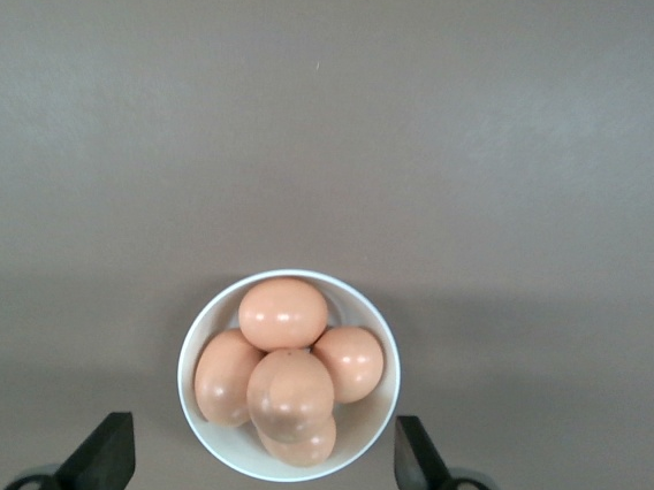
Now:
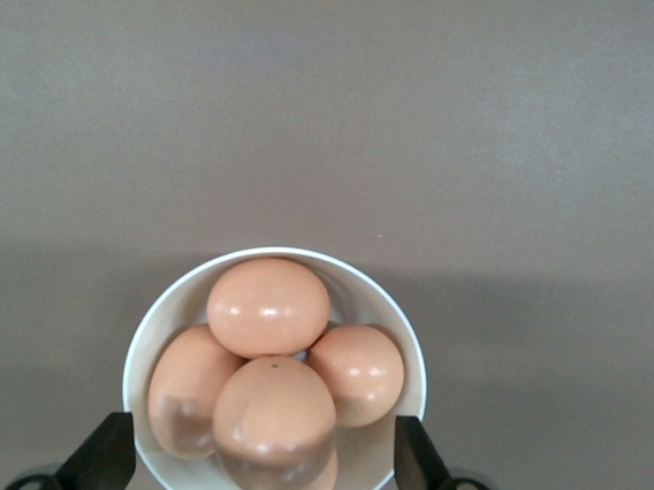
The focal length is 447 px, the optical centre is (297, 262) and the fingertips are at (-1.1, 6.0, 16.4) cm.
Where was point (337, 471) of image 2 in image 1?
[336, 436]
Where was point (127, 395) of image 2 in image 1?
[180, 381]
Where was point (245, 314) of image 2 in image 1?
[266, 319]
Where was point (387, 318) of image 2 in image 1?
[371, 321]
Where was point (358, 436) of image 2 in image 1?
[352, 412]
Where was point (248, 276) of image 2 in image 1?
[267, 291]
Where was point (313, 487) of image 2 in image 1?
[318, 445]
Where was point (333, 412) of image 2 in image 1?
[331, 390]
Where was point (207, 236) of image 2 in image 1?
[234, 262]
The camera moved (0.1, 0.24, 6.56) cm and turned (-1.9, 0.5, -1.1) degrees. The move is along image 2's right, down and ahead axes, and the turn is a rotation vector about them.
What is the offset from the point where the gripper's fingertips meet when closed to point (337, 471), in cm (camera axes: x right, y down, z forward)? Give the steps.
Same point in image 1: (336, 436)
Lens distortion: small
With the camera's turn undone = (336, 436) rotated by (1.9, -0.5, 1.1) degrees = (328, 420)
Disparity in y = 420 - 471 = -51 px
Pixels from centre = 420 - 262 = 158 px
Depth = (focal length * move down - pixels from centre * move ahead) / disparity = (447 * 0.24 - 158 * 6.56) / (-51) = (107.28 - 1036.48) / (-51) = -929.2 / (-51) = 18.2 cm
Right of the camera = (x - centre x) * depth / focal length = (337 - 297) * 18.2 / 447 = 1.6 cm
Down from the camera = (y - centre y) * depth / focal length = (471 - 262) * 18.2 / 447 = 8.5 cm
From the fingertips = (right, down, depth) - fingertips = (1.6, 8.5, 18.2) - (-1.1, 6.0, 16.4) = (2.7, 2.5, 1.8) cm
If I closed now, would that point be between the fingertips? no
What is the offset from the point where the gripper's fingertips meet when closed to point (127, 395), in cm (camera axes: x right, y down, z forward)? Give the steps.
Same point in image 1: (180, 381)
Lens distortion: small
With the camera's turn undone = (180, 381) rotated by (1.9, -0.5, 1.1) degrees = (175, 363)
Disparity in x = 175 - 127 = 48 px
Pixels from centre = 175 - 297 = -122 px
Depth = (focal length * move right - pixels from centre * move ahead) / disparity = (447 * 0.1 - (-122) * 6.56) / 48 = (44.7 - (-800.32)) / 48 = 845.02 / 48 = 17.6 cm
Right of the camera = (x - centre x) * depth / focal length = (127 - 297) * 17.6 / 447 = -6.7 cm
Down from the camera = (y - centre y) * depth / focal length = (395 - 262) * 17.6 / 447 = 5.2 cm
From the fingertips = (right, down, depth) - fingertips = (-6.7, 5.2, 17.6) - (-1.1, 6.0, 16.4) = (-5.6, -0.8, 1.2) cm
If I closed now, would that point be between the fingertips? no
